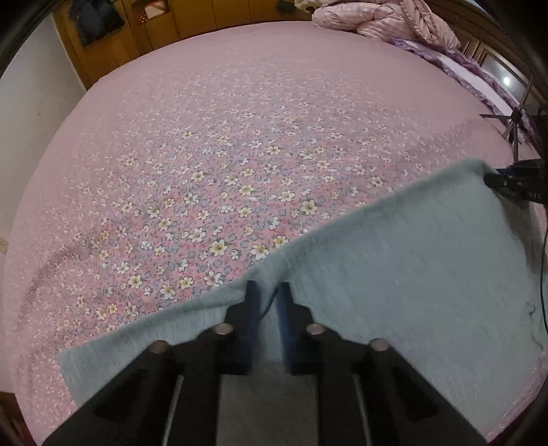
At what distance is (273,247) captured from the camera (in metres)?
0.145

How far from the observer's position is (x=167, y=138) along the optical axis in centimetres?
21.4

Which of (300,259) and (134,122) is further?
(134,122)

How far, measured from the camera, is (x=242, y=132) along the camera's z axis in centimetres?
20.4

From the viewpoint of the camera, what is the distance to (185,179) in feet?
0.592

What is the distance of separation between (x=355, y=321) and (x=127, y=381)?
127 mm

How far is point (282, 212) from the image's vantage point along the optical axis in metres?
0.157

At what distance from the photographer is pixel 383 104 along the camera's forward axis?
8.82 inches

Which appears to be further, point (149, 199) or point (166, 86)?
point (166, 86)

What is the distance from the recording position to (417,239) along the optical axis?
13.8cm

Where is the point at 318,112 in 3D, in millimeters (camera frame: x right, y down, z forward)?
(61, -142, 214)

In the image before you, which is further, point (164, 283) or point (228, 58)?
point (228, 58)

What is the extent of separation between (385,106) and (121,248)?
359 millimetres

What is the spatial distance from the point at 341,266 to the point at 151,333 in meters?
0.142

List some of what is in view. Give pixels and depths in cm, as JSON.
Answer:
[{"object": "floral bedspread", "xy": [240, 137], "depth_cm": 20.0}, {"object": "grey-green pants", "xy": [411, 274], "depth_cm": 12.6}]

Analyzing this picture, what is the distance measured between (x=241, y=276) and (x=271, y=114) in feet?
0.606

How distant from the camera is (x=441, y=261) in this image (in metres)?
0.127

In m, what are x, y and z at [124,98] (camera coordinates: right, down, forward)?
(-0.329, -0.309, 0.327)
